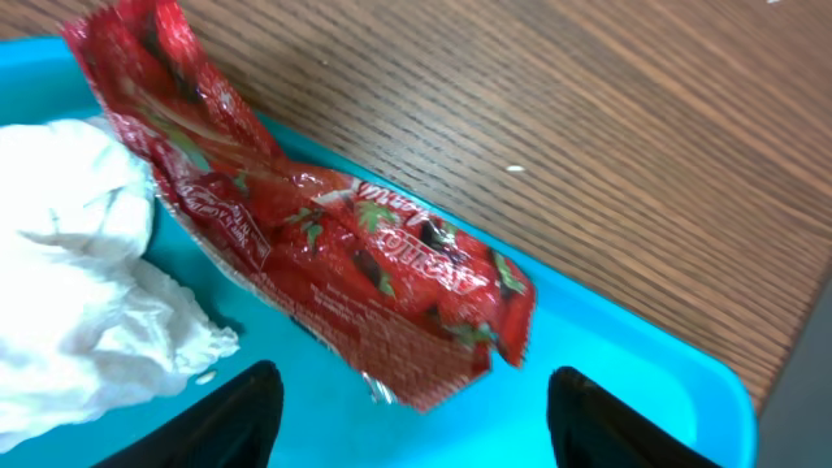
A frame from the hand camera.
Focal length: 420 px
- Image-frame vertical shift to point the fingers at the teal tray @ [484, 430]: Down.
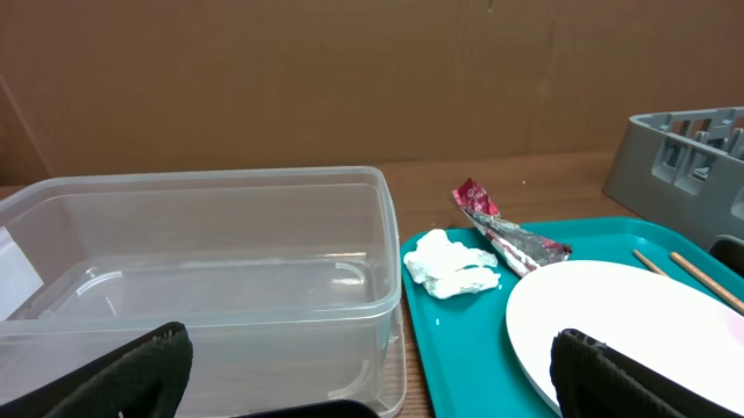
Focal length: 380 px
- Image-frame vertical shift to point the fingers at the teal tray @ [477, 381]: Down.
